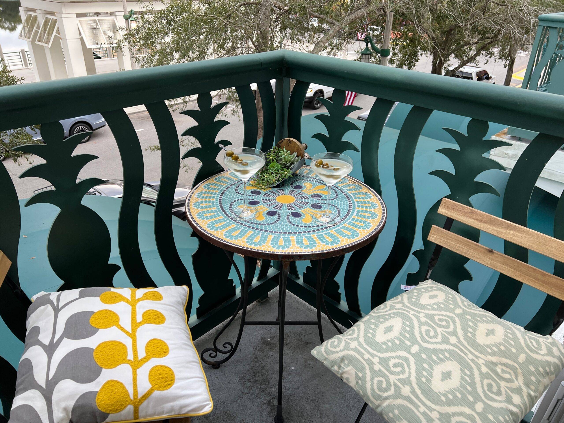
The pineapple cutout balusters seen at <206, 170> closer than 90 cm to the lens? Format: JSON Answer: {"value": false}
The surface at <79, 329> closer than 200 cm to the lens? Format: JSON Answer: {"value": true}
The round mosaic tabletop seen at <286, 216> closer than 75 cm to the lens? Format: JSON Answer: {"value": false}
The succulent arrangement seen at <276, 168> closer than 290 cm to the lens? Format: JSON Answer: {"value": true}
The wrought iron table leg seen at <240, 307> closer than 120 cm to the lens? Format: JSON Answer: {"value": false}
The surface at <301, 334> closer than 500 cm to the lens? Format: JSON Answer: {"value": true}
